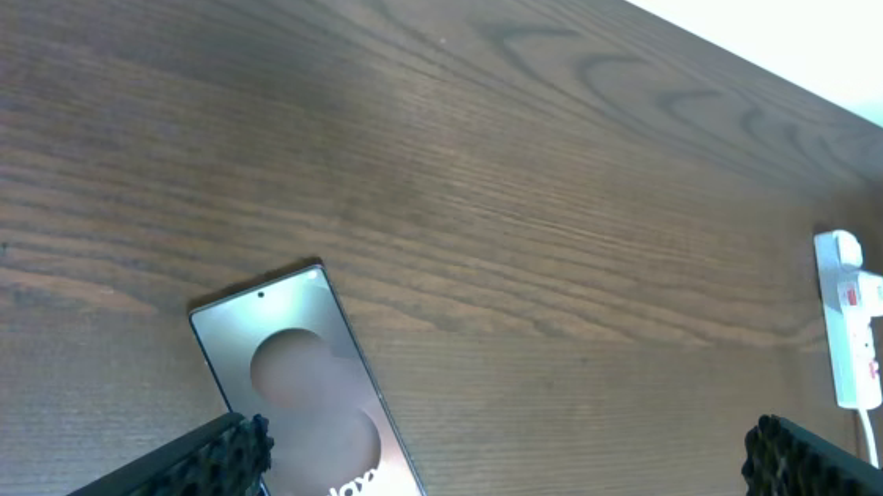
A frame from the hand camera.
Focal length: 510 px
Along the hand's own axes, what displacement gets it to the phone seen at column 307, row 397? 0.115 metres left, then 0.126 metres down, then 0.158 metres forward
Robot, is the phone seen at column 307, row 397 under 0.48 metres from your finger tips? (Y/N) Y
